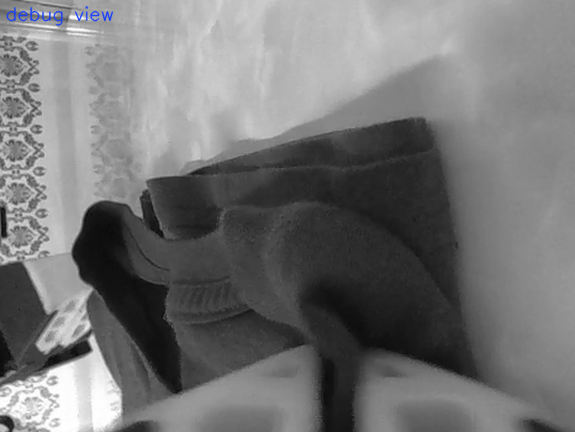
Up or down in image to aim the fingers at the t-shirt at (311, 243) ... Up.
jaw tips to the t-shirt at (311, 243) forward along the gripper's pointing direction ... 0.9 cm.
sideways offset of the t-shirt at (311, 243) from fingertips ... Left 0.5 cm.
